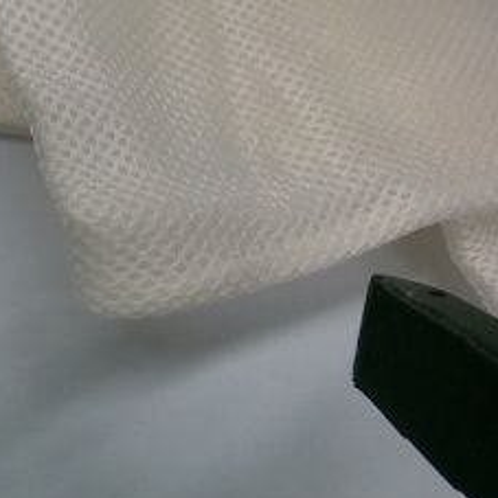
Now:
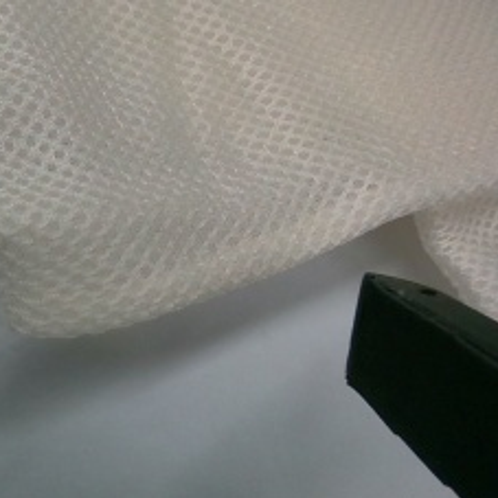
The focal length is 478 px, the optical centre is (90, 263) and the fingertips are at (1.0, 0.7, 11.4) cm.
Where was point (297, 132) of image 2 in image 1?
[335, 146]
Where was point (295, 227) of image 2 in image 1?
[334, 229]
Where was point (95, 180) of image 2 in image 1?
[160, 182]
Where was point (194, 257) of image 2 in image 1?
[244, 251]
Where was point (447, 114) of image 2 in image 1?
[475, 132]
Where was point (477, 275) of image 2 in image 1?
out of view
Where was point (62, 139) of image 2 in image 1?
[131, 146]
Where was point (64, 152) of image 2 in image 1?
[133, 157]
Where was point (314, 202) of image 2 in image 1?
[352, 208]
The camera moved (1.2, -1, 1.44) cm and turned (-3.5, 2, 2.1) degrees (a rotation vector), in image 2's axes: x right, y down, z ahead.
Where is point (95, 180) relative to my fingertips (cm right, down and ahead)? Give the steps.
Same point in image 1: (160, 182)
Lens distortion: small
Corrected for the turn = (160, 182) rotated by (3.5, -2, -2.1) degrees = (140, 150)
Parallax in x = 140 - 95 = 45 px
Pixels from centre = 140 - 90 = 50 px
Depth = (focal length * move right - pixels from centre * move ahead) / parallax = (478 * 1.2 - 50 * 1.44) / 45 = (573.6 - 72) / 45 = 501.6 / 45 = 11.1 cm
Right of the camera = (x - centre x) * depth / focal length = (95 - 90) * 11.1 / 478 = 0.1 cm
Down from the camera = (y - centre y) * depth / focal length = (180 - 263) * 11.1 / 478 = -1.9 cm
From the fingertips = (right, down, depth) - fingertips = (0.1, -1.9, 11.1) - (1.0, 0.7, 11.4) = (-0.9, -2.6, -0.3) cm
Would the fingertips close on that exact spot? no
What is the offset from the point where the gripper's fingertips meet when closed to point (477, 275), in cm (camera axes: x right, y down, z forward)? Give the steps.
Same point in image 1: out of view, so can't triangulate
Depth by eye: about 15.6 cm
Right of the camera: about 12.8 cm
Down from the camera: about 0.4 cm
From the fingertips = (right, down, depth) - fingertips = (12.8, 0.4, 15.6) - (1.0, 0.7, 11.4) = (11.8, -0.3, 4.2) cm
Would the fingertips close on that exact spot? no
